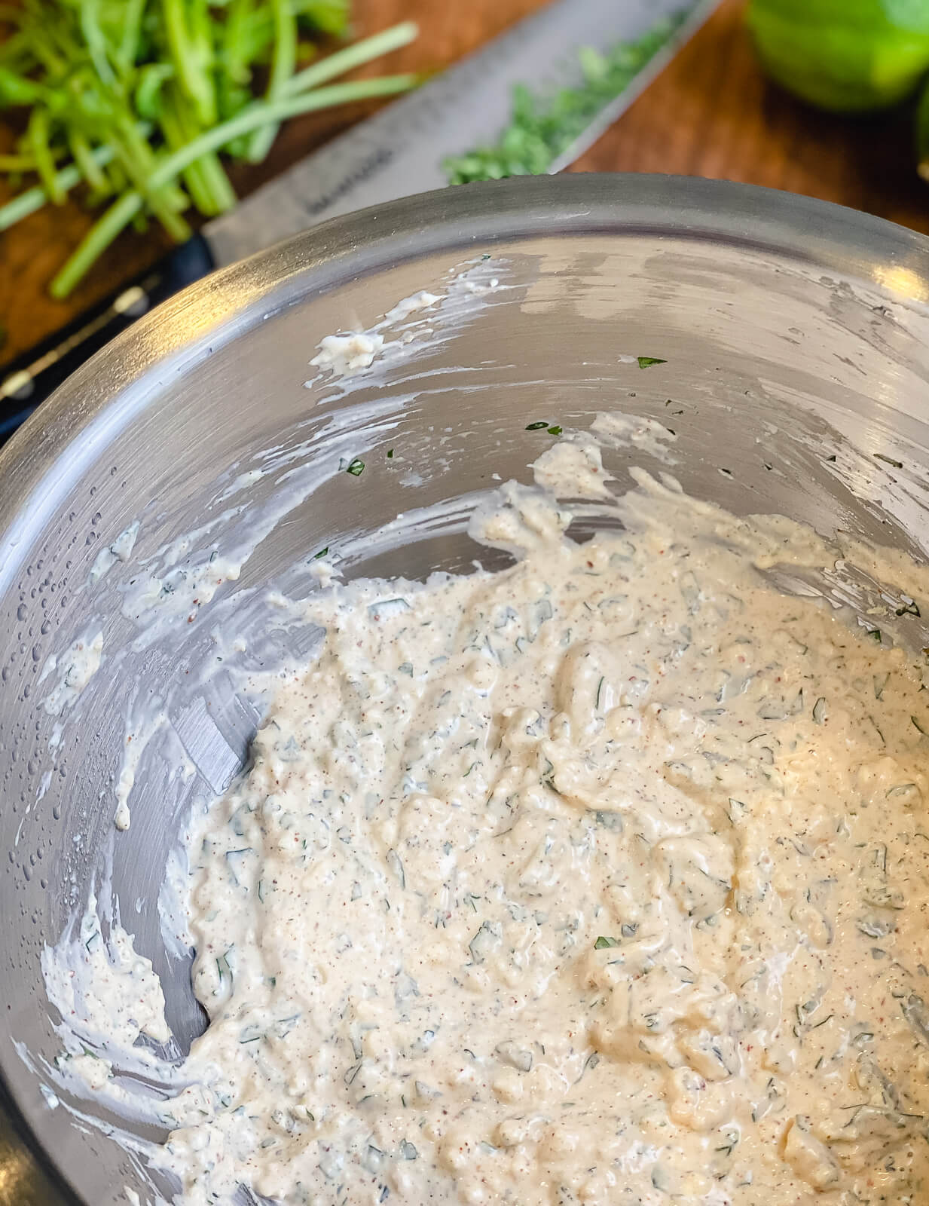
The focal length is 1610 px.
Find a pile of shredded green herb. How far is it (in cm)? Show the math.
Location: (559, 111)
Opposite edges: (450, 184), (685, 15)
Size in pixels = √((685 - 450)² + (184 - 15)²) = 289 px
Real size ≈ 8.5 cm
Distance from the camera = focal length × real size / size in pixels = 1610 × 8.5 / 289 = 47.4 cm
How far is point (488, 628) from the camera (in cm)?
41.6
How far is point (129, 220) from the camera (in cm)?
50.9
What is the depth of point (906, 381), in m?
0.37
